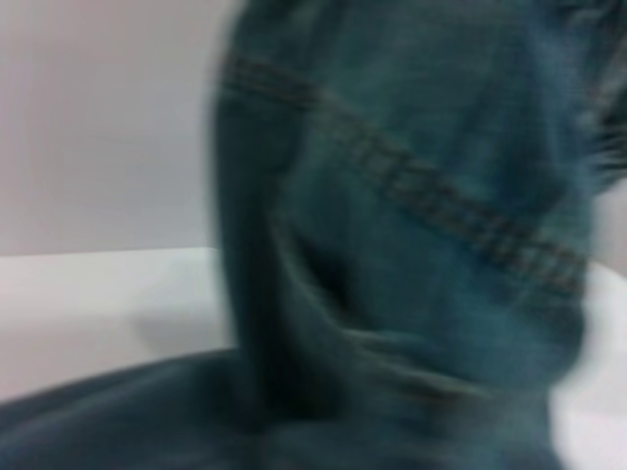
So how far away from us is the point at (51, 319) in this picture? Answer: ~0.302 m
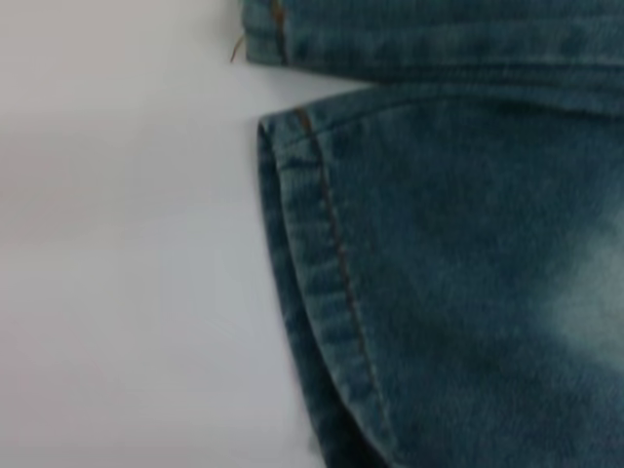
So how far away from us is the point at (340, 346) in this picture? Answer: ~0.198 m
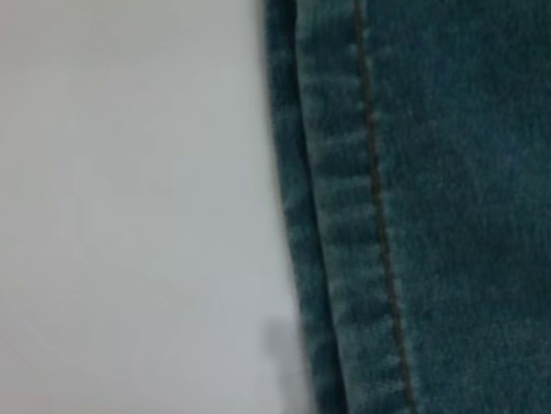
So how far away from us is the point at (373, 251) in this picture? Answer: ~0.179 m
